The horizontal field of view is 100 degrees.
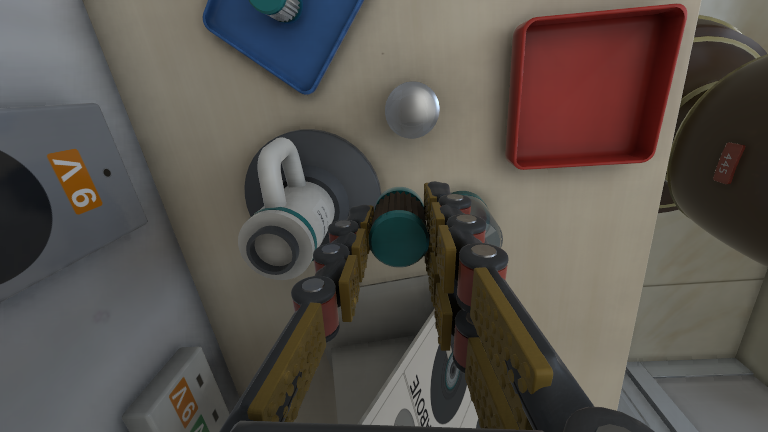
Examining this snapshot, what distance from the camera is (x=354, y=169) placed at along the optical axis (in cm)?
31.6

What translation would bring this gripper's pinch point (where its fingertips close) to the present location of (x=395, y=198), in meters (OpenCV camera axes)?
(-0.001, -0.019, 0.009)

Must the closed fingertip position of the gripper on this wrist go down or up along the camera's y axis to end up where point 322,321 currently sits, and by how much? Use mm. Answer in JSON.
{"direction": "down", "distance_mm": 24}

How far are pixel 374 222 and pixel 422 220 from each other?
0.93 inches

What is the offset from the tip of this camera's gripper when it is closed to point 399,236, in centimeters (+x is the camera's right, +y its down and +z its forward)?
(0.0, 0.0, -1.2)

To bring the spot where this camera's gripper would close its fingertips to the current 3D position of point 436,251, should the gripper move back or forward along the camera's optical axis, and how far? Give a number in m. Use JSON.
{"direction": "back", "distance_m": 0.044}

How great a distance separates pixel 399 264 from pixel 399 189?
47mm

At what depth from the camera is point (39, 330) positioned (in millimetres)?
236

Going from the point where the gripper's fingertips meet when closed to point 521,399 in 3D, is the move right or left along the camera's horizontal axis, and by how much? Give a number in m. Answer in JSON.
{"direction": "right", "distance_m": 0.020}

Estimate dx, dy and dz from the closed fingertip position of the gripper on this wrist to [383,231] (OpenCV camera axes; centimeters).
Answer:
(-0.8, -0.2, -1.2)

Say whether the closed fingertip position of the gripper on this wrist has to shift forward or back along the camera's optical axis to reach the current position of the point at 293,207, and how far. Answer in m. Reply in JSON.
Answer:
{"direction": "forward", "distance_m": 0.078}

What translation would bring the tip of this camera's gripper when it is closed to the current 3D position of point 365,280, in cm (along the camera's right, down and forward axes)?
(-2.9, 6.7, 21.3)

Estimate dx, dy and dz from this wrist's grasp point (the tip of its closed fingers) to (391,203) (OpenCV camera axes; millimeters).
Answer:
(-4, -16, 3)

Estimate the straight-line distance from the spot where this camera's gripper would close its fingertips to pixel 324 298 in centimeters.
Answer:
7.1

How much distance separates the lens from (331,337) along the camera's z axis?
11.2 centimetres

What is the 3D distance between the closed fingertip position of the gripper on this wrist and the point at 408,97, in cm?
13.3

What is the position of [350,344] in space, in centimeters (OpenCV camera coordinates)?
(-4.3, 16.5, 41.6)

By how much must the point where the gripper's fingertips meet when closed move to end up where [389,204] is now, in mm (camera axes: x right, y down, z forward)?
(-5, -16, 0)

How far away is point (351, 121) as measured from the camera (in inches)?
12.38
